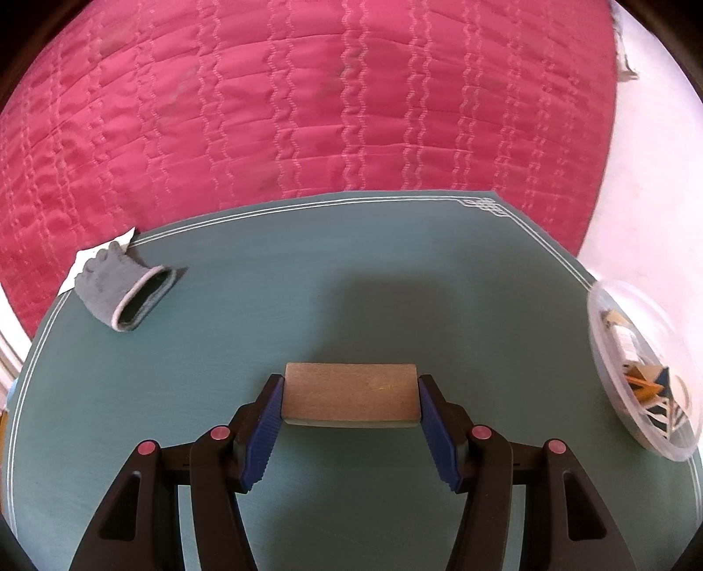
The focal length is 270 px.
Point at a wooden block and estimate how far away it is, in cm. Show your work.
Location: (320, 393)
Edges: (351, 364), (351, 427)
Span in the image = 427 - 364 = 63 px
True span ≈ 2.8 cm
Depth = focal length * true span / span in the image = 270 * 2.8 / 63 = 12.0 cm
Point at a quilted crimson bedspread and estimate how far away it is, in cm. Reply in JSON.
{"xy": [401, 98], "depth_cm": 31.3}
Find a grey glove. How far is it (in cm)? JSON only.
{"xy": [125, 280], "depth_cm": 22.0}
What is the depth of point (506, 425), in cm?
14.4
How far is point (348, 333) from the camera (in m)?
0.200
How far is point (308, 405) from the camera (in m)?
0.112
